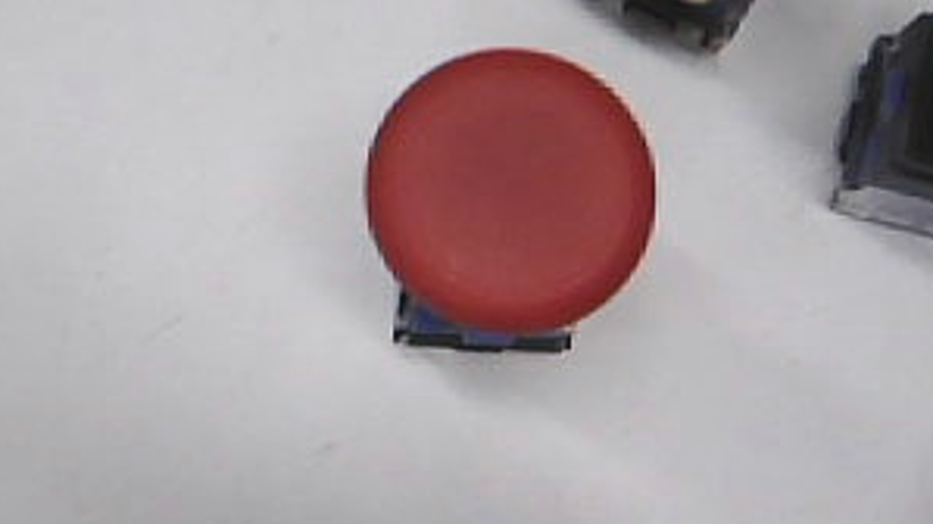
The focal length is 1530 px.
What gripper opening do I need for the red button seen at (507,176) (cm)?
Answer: 3.7
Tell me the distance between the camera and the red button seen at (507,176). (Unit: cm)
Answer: 19.7
